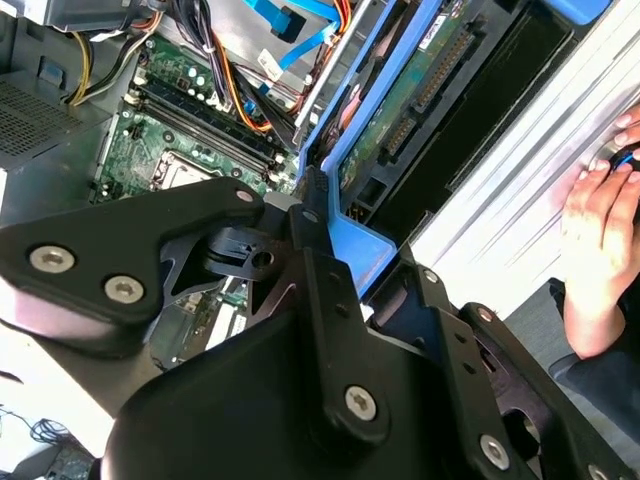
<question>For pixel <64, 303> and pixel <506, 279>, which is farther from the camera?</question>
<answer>pixel <506, 279></answer>
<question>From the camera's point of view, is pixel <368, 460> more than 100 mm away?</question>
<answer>no</answer>
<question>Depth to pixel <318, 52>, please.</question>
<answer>314 mm</answer>
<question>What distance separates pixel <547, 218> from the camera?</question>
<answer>445 mm</answer>
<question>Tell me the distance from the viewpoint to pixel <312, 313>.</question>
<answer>80 mm</answer>
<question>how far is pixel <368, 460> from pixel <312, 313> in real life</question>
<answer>28 mm</answer>
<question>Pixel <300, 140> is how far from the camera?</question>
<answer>319 mm</answer>
